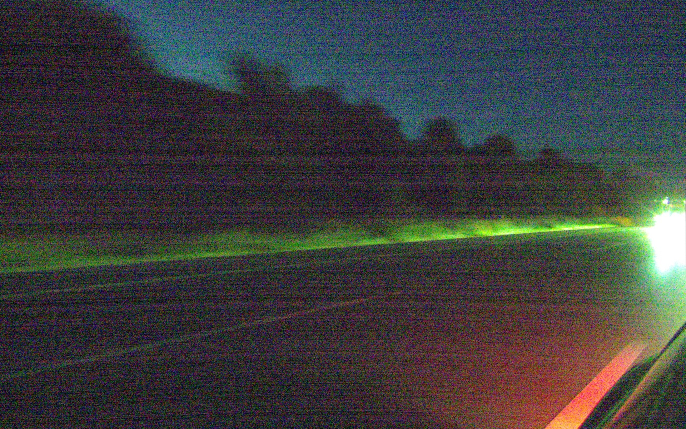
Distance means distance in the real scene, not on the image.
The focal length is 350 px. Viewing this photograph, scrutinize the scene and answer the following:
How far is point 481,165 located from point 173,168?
30790 mm

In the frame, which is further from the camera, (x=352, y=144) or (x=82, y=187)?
(x=352, y=144)

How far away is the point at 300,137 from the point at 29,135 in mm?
11904

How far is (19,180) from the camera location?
1155 cm

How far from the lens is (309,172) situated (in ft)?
62.4

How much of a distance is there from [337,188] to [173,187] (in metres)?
8.84

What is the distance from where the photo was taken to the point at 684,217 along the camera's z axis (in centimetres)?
4287

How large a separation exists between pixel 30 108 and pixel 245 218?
8062mm

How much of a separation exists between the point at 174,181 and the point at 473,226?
17517 mm

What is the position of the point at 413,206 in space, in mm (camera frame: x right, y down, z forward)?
(4969, -287, 23616)

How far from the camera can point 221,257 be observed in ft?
36.3

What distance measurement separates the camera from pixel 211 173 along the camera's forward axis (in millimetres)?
15132

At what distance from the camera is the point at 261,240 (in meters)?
13.0

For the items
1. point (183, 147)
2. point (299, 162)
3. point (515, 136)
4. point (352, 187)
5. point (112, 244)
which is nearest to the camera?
point (112, 244)

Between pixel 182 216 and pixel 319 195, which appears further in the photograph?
pixel 319 195

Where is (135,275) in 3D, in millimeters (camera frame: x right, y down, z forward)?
(-4511, 1390, 7902)

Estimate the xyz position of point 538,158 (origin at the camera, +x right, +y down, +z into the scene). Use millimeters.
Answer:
(29834, -7350, 52739)

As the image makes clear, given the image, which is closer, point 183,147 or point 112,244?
point 112,244

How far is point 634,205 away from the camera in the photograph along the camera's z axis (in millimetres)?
67822

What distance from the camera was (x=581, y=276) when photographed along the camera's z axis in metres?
8.33

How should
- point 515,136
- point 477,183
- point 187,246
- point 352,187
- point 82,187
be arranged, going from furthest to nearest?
1. point 515,136
2. point 477,183
3. point 352,187
4. point 82,187
5. point 187,246

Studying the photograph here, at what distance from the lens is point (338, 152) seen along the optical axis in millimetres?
24132

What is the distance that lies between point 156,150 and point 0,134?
4.62 meters
